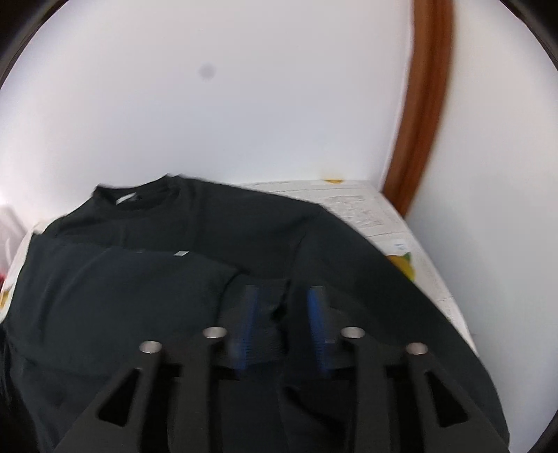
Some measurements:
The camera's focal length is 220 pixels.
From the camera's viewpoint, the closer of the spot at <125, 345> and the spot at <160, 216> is the spot at <125, 345>.
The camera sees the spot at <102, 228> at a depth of 27 cm.
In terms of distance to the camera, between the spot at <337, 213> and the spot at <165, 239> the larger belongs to the spot at <337, 213>.
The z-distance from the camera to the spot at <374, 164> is 39 cm.
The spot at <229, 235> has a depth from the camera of 28 cm.
